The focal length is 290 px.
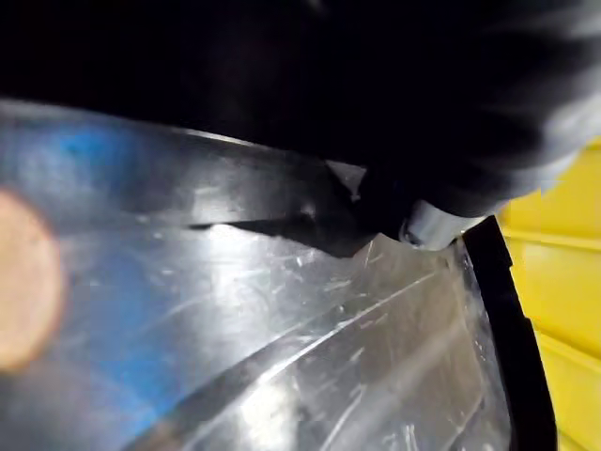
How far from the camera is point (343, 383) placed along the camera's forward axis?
10.5 cm

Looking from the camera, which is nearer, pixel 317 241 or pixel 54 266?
pixel 54 266

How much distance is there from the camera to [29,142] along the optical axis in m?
0.063

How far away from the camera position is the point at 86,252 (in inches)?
2.76

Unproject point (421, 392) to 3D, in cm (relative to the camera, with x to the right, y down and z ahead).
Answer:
(5.0, 6.5, 13.0)

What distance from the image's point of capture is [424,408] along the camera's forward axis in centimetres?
12.9

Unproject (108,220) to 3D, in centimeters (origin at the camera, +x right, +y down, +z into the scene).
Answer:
(-5.0, -0.6, 7.4)

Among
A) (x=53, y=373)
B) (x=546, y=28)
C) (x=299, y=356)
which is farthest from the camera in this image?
(x=299, y=356)

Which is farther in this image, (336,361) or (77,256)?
(336,361)

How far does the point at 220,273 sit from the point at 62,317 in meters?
0.037

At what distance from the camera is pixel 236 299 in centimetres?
9.0

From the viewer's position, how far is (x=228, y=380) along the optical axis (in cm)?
8.2

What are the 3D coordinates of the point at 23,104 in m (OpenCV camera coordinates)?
(-0.060, -0.029, 0.062)

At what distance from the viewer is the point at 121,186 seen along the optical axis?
76 mm

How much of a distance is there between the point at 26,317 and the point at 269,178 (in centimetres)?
6.8

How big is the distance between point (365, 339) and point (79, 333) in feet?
0.298

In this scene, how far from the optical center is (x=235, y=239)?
9.3cm

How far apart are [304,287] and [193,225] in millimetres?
42

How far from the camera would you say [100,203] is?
73 mm

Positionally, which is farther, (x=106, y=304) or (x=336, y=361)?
(x=336, y=361)

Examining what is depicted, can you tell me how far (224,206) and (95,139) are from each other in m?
0.035

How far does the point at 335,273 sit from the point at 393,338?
0.042 metres

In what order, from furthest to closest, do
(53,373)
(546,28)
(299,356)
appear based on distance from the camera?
(299,356) > (53,373) > (546,28)
